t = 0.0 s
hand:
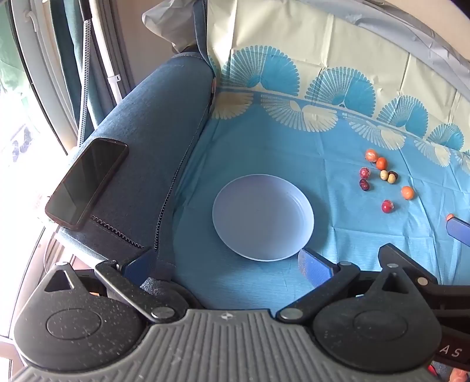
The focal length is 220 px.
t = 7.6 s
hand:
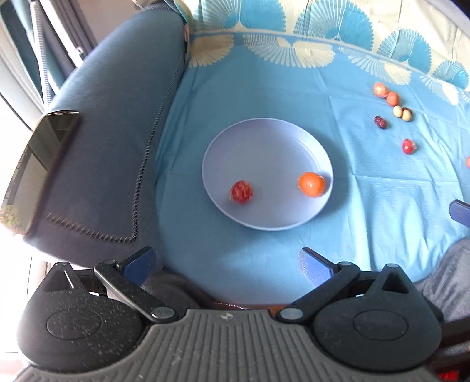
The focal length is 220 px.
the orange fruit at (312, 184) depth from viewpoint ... 295 millimeters
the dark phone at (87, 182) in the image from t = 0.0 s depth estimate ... 273 millimeters
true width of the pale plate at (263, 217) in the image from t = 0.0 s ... 200 millimeters
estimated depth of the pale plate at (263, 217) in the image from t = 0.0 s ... 431 millimeters
